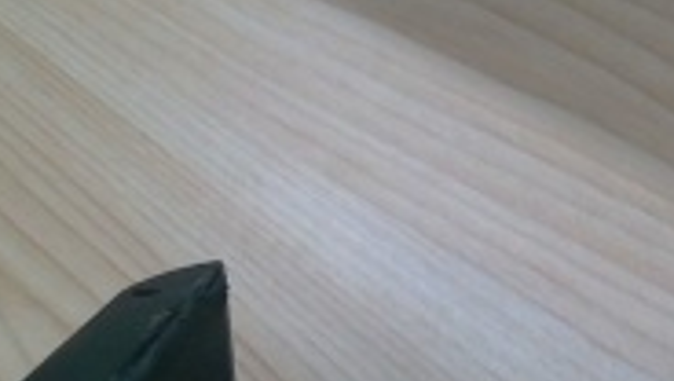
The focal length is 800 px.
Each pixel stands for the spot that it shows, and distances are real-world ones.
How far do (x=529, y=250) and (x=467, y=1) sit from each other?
0.240 feet

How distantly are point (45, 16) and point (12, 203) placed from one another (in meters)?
0.06

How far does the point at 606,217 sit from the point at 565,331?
0.03 m

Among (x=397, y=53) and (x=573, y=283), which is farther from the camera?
(x=397, y=53)

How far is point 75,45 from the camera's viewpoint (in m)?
0.19

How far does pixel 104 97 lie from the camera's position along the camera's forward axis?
17.8cm

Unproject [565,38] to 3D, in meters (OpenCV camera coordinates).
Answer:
(0.053, -0.035, 0.179)

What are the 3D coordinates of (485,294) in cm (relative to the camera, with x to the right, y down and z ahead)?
(2.6, 1.8, 13.8)

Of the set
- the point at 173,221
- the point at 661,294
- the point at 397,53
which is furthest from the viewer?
the point at 397,53

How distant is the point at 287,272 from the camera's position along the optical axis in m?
0.14

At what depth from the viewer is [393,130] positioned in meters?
0.17

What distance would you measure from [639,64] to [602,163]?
32 mm

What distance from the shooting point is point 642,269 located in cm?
13.9

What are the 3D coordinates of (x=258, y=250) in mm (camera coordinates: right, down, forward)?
(-14, 11, 149)

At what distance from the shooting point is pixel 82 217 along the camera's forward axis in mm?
158

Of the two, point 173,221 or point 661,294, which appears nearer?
point 661,294

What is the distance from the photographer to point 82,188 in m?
0.16

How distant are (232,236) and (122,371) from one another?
0.08 meters

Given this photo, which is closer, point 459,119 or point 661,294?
point 661,294

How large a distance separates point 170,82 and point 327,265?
0.06 m

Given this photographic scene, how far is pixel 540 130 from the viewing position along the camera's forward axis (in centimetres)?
16.2

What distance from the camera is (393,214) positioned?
0.15 metres

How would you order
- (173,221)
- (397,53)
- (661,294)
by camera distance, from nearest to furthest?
(661,294), (173,221), (397,53)
